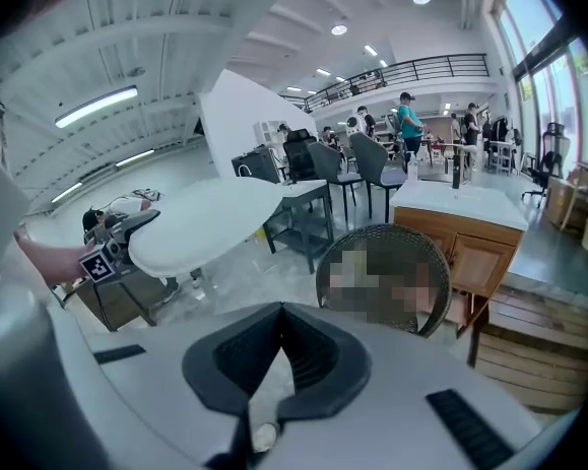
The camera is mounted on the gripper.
[INFO] camera depth of point (250,201): 0.238 metres
[INFO] point (333,294) range from camera: 0.724 metres
[INFO] further back: point (227,136) or the chair at (389,279): Point (227,136)
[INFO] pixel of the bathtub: No bathtub visible
